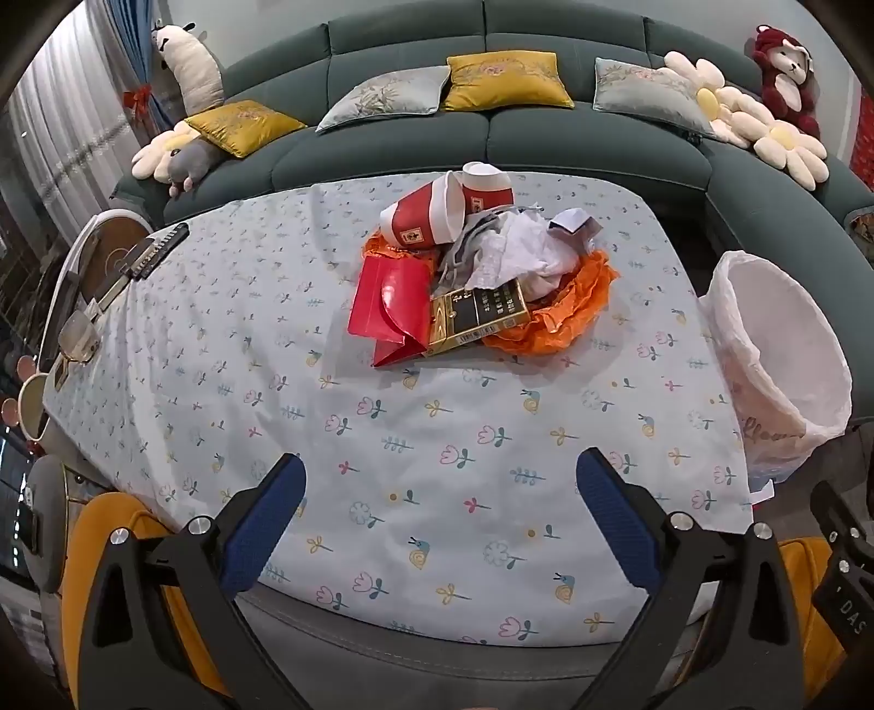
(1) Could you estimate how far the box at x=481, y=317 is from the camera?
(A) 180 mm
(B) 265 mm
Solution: B
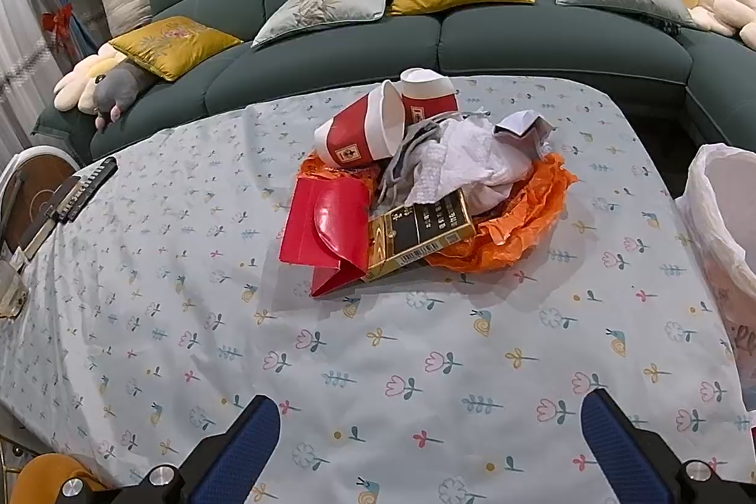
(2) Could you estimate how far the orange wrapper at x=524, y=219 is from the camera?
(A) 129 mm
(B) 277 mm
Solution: B
